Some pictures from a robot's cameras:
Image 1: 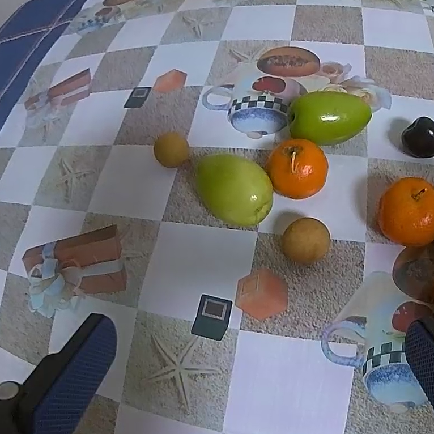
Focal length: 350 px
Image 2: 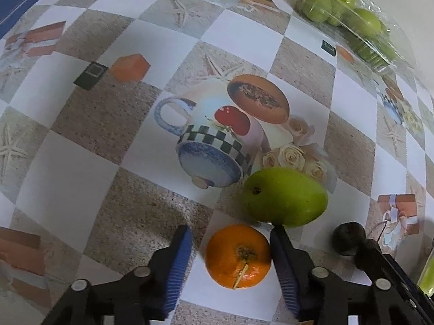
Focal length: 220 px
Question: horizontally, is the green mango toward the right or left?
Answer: right

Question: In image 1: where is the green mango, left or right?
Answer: right

